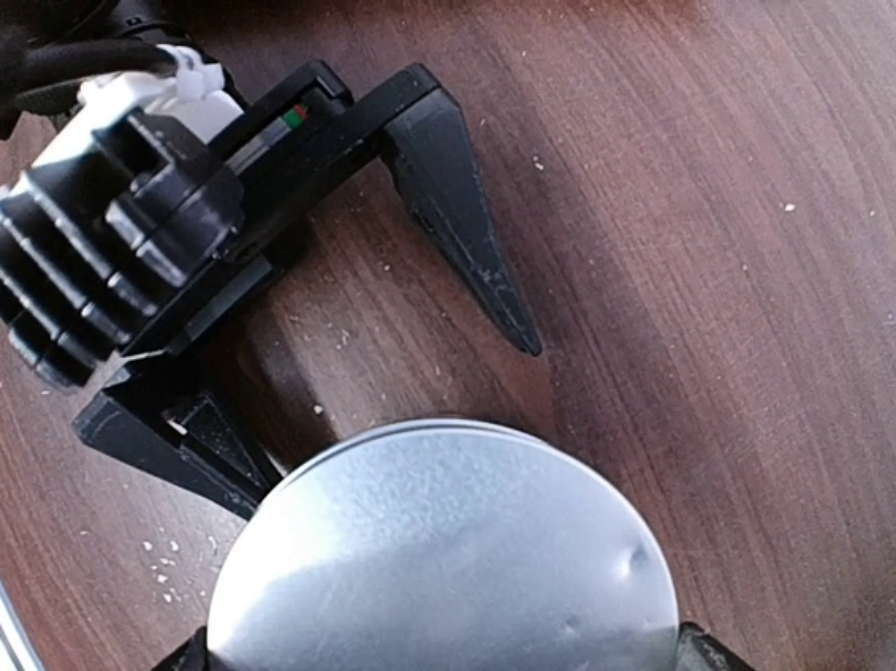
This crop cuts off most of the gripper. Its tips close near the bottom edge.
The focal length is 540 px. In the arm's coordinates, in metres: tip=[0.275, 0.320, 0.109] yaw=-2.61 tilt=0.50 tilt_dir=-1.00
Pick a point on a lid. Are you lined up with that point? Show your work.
Lid: pixel (440, 611)
Spot straight below the gripper: (448, 663)
Gap right in the picture ≈ -0.001 m
Gap up in the picture ≈ 0.014 m
Picture right, in the arm's axes = (cos(yaw), sin(yaw)) = (cos(-2.61), sin(-2.61)) = (-0.862, -0.507)
Picture up, in the arm's axes = (-sin(yaw), cos(yaw)) = (0.507, -0.862)
Move = gap right × picture right + gap up × picture up = -0.001 × (-0.862, -0.507) + 0.014 × (0.507, -0.862) = (0.008, -0.012) m
Target = tip + move = (0.275, 0.320) + (0.008, -0.012) = (0.283, 0.308) m
Distance to move = √(0.008² + (-0.012)²) = 0.014 m
Lined up (within 0.02 m)? 0.014 < 0.02, so yes
